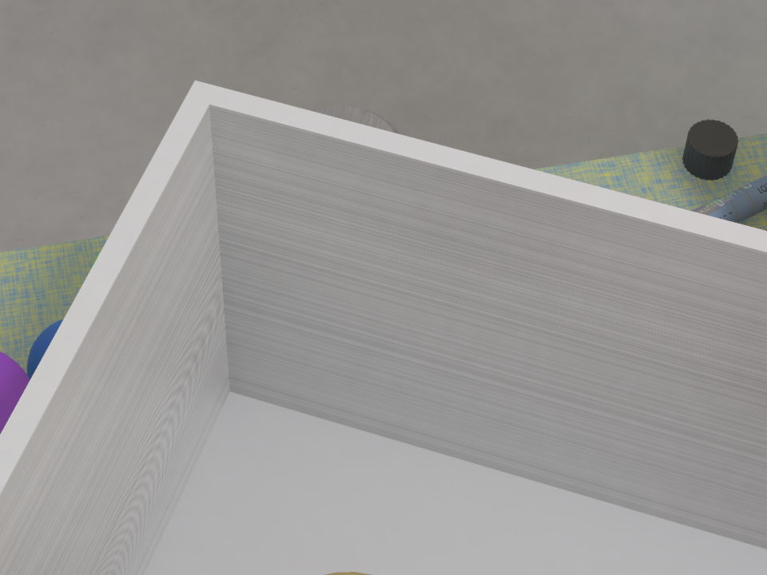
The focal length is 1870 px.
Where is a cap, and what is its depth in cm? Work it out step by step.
Pixel: (709, 149)
Endpoints: (703, 178), (716, 121)
Span in pixels = sqrt((716 - 703)^2 + (178 - 121)^2) = 58 px
Actual span ≈ 3.4 cm
Depth = focal length * actual span / span in pixels = 1870 * 3.4 / 58 = 109.6 cm
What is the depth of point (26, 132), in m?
2.025
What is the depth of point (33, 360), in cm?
93.4
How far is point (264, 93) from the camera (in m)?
2.070
